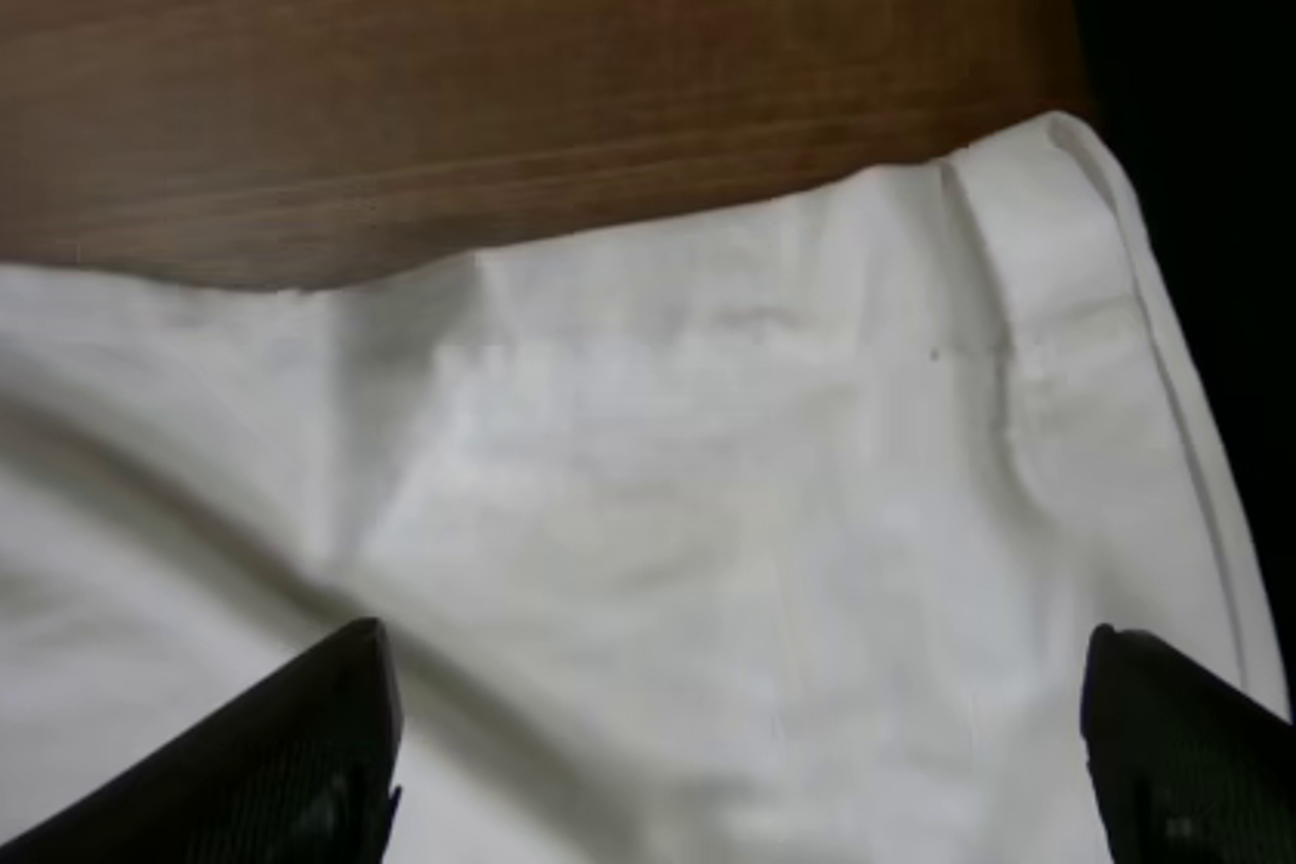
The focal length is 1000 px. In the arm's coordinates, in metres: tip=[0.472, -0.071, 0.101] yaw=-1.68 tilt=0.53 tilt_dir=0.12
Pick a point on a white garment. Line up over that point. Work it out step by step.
White garment: at (742, 473)
Going straight down, the gripper lands at: (832, 530)
Error right in the picture ≈ -0.017 m
Error up in the picture ≈ 0.010 m
Picture right, in the arm's axes = (cos(yaw), sin(yaw)) = (cos(-1.68), sin(-1.68)) = (-0.109, -0.994)
Picture up, in the arm's axes = (-sin(yaw), cos(yaw)) = (0.994, -0.109)
Move = error right * picture right + error up * picture up = -0.017 * (-0.109, -0.994) + 0.010 * (0.994, -0.109) = (0.012, 0.016) m
Target = tip + move = (0.472, -0.071) + (0.012, 0.016) = (0.484, -0.055) m
Length of the move = sqrt(0.012^2 + 0.016^2) = 0.02000 m
Lined up already (within 0.02 m)? 0.02000 >= 0.02, so no
